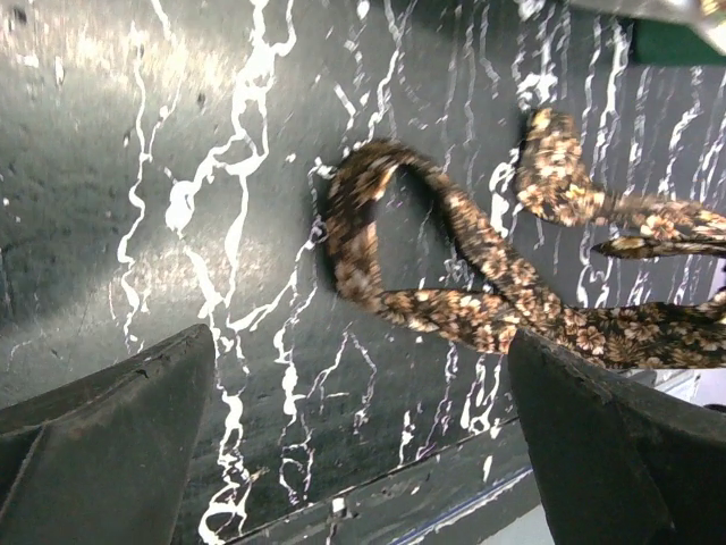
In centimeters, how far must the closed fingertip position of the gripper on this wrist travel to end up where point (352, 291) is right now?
11.2

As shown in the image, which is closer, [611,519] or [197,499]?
[611,519]

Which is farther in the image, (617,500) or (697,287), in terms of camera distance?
(697,287)

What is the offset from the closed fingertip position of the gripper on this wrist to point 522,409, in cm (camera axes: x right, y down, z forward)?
(4.5, 1.9, -1.4)

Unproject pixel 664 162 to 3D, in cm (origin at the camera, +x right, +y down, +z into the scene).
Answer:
(30.9, -11.2, 49.7)

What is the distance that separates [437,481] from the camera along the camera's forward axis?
385 mm

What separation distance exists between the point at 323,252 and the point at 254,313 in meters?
0.049

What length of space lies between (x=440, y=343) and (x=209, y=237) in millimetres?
185

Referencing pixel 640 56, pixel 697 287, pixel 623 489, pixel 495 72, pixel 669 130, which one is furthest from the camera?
pixel 697 287

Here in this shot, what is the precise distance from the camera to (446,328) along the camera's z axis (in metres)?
0.329

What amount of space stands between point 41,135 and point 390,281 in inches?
7.42

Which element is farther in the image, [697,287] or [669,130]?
[697,287]

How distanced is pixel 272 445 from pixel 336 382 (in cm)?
5.0

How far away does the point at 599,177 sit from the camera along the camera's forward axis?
1.383 ft

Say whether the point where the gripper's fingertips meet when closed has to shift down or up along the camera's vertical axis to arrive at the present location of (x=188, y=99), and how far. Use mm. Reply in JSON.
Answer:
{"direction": "up", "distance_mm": 90}

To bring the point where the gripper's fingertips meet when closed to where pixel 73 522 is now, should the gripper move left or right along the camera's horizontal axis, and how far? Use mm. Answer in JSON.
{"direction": "left", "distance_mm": 46}

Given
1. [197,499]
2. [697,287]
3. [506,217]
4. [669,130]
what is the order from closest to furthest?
[197,499] → [506,217] → [669,130] → [697,287]

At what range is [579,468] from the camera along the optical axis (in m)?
0.100

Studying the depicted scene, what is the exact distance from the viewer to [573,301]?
17.57 inches

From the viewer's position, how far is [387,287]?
0.976 ft

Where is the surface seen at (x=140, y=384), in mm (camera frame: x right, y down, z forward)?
(-46, 23, 101)

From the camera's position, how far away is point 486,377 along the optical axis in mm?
387

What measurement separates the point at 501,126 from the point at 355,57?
12.7 centimetres

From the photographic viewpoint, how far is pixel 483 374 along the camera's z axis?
38.4 cm

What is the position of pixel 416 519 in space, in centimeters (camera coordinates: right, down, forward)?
(4.2, 19.3, 37.8)

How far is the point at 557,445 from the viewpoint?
11.1 cm

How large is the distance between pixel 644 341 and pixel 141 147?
1.184 ft
